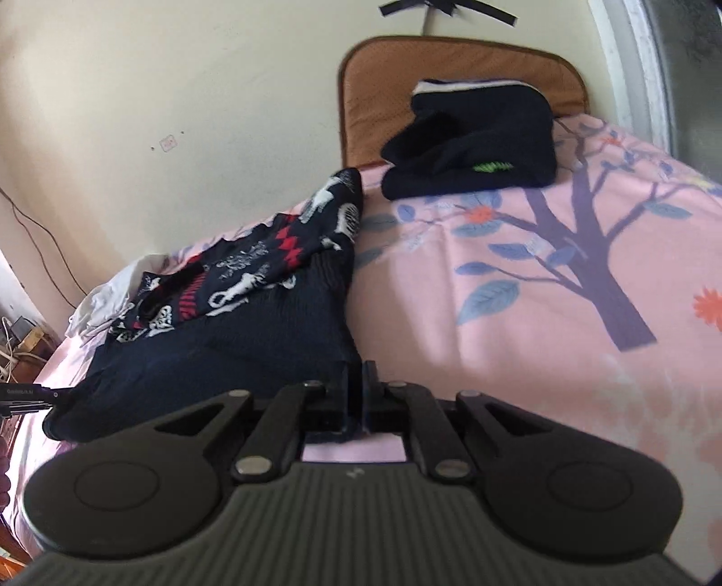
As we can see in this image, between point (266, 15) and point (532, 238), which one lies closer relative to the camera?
point (532, 238)

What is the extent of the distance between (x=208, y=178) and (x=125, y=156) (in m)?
0.188

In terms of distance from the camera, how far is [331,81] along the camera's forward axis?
392mm

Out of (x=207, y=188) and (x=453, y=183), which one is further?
(x=207, y=188)

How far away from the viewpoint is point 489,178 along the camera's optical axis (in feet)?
0.823

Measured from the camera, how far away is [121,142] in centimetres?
45.2

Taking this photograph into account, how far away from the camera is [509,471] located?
0.050 m

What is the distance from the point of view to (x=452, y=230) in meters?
0.238

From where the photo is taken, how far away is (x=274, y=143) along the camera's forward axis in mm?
453

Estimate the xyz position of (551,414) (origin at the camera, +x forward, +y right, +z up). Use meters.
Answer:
(0.104, 0.077, -0.049)

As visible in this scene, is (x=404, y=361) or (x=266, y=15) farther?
(x=266, y=15)

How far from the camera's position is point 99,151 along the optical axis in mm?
460

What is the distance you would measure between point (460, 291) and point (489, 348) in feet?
0.154

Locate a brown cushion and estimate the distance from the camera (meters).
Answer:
(384, 90), 0.380 meters

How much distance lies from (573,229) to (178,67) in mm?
551

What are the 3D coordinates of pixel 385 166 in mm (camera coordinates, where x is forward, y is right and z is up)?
(435, 46, 168)

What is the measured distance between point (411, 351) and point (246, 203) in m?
0.442

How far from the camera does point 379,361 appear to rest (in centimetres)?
16.8
